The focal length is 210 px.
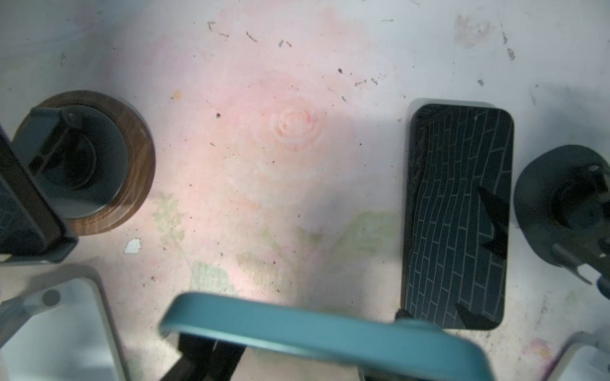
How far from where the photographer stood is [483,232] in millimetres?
153

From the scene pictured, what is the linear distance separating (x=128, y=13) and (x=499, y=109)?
27.5cm

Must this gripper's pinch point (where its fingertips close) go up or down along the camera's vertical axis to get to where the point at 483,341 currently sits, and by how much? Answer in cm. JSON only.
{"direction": "down", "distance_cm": 4.7}

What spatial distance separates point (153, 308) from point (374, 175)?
181mm

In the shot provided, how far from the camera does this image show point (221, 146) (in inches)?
6.14

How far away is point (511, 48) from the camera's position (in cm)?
16.5

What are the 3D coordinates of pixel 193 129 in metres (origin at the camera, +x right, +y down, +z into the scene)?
(-0.085, -0.048, 0.156)

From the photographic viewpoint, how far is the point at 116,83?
0.508ft

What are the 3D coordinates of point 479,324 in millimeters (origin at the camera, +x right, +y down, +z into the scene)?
(120, 82, 152)

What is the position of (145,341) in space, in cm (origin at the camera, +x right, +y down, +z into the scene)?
(-11.6, 9.3, 15.1)

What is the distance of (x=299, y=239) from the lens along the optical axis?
15.5cm

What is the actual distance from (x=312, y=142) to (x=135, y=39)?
0.482 ft

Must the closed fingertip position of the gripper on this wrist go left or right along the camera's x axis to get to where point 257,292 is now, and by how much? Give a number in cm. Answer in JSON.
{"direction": "left", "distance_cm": 3.7}

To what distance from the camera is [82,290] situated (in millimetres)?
142

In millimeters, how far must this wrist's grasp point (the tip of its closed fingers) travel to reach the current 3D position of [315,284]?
60

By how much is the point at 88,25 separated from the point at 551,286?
0.386 m

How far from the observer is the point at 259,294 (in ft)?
0.503

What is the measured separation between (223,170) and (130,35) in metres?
0.114

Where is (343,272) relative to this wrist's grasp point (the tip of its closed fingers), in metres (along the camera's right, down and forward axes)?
(0.025, -0.001, 0.060)

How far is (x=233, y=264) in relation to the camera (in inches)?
6.05

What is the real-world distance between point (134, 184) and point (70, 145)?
0.133ft

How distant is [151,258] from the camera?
0.500 feet
